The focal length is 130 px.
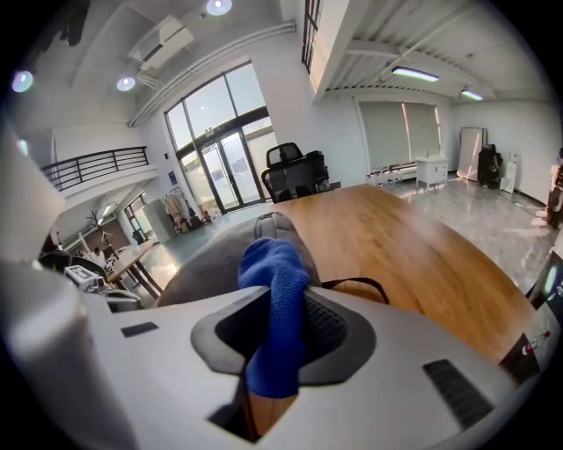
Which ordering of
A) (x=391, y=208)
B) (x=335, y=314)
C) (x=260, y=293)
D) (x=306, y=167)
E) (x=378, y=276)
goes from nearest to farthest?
(x=335, y=314), (x=260, y=293), (x=378, y=276), (x=391, y=208), (x=306, y=167)

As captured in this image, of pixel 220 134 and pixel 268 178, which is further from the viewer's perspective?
pixel 220 134

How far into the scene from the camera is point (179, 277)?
19.0cm

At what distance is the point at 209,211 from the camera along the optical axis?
437.7 centimetres

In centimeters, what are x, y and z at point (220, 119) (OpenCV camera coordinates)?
(-192.6, -316.4, 333.8)

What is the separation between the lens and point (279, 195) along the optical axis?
1.282 m

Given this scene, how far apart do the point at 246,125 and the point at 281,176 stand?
11.369ft

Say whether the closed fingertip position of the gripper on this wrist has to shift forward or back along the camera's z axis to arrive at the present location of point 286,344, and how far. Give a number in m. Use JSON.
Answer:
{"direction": "back", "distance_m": 0.032}

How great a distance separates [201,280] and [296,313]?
0.162 metres

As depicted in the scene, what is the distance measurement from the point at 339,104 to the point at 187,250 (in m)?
5.269

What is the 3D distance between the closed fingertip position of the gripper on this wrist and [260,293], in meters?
0.020

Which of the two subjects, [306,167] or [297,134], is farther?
[297,134]

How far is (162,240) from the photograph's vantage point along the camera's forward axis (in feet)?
12.935

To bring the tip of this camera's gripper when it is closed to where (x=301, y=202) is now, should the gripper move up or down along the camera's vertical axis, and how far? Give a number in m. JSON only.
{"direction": "up", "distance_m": 0.170}

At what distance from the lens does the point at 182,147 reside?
12.171ft

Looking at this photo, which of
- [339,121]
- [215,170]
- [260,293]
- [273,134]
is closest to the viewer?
[260,293]

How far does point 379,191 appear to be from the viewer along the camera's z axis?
640mm

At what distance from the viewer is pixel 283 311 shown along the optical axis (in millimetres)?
86

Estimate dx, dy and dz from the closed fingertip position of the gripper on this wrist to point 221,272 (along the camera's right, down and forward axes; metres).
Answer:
(-0.082, 0.023, 0.072)

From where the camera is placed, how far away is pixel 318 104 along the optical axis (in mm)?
2684

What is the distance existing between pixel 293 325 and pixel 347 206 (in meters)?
0.602

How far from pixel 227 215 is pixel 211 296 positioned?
4.591m

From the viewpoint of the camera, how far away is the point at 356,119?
2711 millimetres

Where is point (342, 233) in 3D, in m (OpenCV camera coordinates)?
(0.204, 0.041, 0.423)

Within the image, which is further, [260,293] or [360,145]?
[360,145]

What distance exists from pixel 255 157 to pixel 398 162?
4329 millimetres

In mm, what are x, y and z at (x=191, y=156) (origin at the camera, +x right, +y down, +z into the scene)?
(-3188, -2292, 3866)
